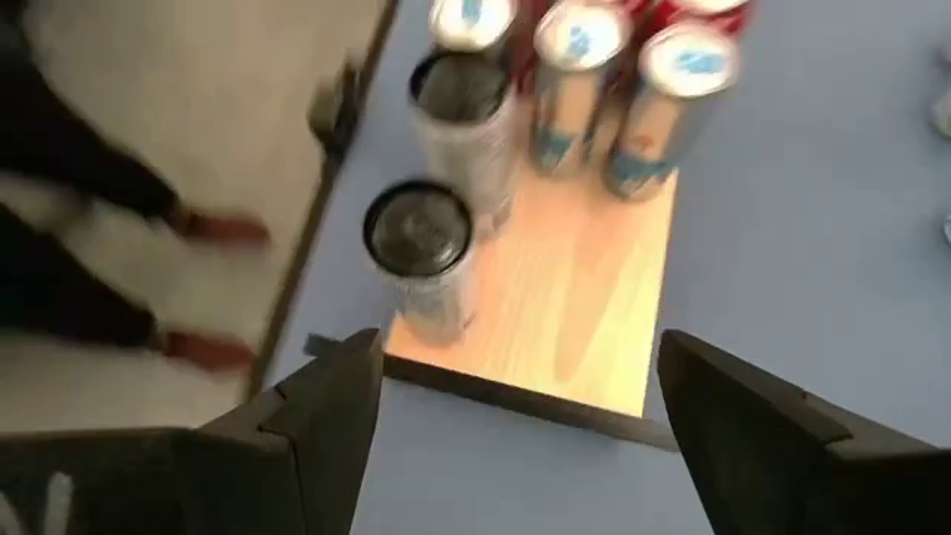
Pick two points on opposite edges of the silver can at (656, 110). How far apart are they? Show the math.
Actual span ≈ 13.4 cm
Opposite edges: (606, 184), (713, 29)
Apparent span = √((713 − 606)² + (184 − 29)²) = 188 px
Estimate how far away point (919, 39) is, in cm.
48.9
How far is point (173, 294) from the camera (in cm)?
124.4
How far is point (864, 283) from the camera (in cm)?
41.4
